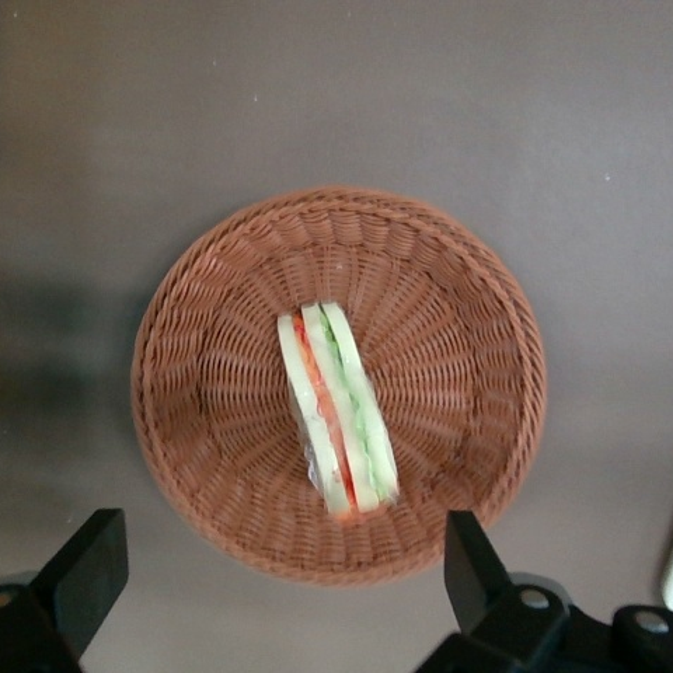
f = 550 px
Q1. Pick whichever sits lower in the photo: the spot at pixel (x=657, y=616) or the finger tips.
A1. The spot at pixel (x=657, y=616).

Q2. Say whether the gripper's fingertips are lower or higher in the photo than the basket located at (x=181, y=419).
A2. Lower.

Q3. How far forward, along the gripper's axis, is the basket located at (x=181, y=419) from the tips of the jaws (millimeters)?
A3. About 249 millimeters.

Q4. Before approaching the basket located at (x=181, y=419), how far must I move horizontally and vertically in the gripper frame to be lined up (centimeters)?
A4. Left 10.0 centimeters; down 4.8 centimeters.

